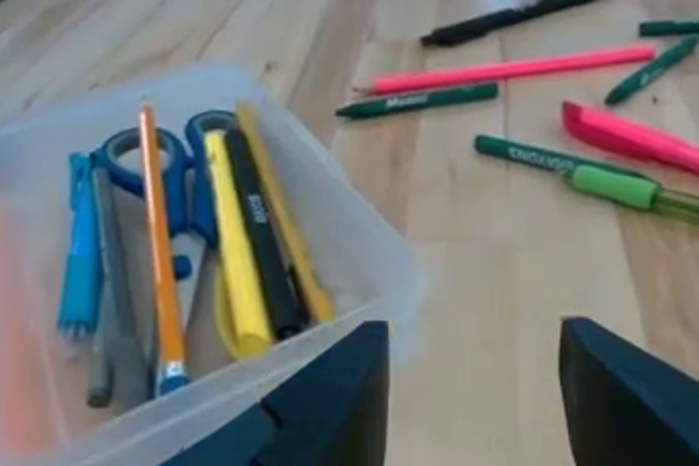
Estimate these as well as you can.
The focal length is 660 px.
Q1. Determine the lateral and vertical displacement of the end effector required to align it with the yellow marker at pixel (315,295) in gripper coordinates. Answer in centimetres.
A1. left 4.7 centimetres, then down 4.5 centimetres

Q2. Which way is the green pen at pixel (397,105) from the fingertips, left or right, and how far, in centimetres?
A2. left 2.1 centimetres

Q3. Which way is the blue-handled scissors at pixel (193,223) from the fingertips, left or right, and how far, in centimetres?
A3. left 10.4 centimetres

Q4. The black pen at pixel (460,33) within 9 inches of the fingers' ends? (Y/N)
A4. N

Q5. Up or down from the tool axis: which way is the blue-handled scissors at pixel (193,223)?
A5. down

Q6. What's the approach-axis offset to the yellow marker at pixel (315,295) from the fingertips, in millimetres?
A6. 119 millimetres

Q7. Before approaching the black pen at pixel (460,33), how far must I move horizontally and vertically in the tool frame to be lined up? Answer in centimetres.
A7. right 1.6 centimetres, then up 3.4 centimetres

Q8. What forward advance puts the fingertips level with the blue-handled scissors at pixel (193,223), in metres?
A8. 0.164 metres

